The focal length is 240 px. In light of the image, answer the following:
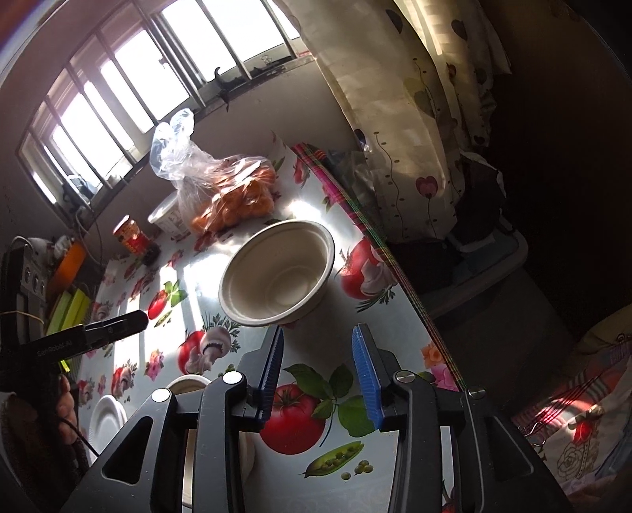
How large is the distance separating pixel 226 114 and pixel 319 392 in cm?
65.8

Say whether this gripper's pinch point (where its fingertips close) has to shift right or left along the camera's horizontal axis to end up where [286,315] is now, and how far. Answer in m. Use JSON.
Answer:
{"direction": "left", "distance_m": 0.025}

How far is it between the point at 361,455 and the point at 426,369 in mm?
86

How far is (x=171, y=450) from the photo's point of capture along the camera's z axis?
0.157 ft

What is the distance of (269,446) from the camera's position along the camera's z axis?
6.84 inches

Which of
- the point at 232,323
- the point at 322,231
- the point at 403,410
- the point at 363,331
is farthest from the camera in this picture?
the point at 232,323

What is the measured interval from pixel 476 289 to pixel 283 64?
2.520ft

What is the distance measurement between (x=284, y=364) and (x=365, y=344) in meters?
0.147

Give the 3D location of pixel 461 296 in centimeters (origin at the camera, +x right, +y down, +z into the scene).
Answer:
(35.5, 6.9, 51.4)

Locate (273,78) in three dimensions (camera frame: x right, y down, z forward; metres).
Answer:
(-0.110, -0.496, 0.488)

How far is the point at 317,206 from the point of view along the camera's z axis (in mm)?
346

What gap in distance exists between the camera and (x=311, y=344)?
0.744 feet

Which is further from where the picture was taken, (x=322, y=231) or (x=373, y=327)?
(x=322, y=231)

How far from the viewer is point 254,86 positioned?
492mm

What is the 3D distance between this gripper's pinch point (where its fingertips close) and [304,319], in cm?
12.1

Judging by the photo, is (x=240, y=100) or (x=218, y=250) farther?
(x=240, y=100)

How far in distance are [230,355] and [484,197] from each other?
1.971 feet

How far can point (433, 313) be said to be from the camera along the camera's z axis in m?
0.517

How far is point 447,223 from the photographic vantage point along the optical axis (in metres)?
0.403

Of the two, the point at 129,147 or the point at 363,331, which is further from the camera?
the point at 129,147

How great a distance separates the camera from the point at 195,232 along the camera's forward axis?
1.466 feet

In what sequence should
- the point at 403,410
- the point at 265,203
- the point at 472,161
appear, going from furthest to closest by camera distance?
the point at 472,161
the point at 265,203
the point at 403,410

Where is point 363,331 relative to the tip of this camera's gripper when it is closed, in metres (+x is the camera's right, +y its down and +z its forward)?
(0.022, -0.006, -0.018)

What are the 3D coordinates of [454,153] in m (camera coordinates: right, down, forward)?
(0.290, -0.238, 0.404)

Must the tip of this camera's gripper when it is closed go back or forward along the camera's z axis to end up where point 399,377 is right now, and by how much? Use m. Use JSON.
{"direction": "back", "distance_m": 0.053}

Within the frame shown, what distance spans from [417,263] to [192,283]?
476 mm

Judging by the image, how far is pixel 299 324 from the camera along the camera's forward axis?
9.74 inches
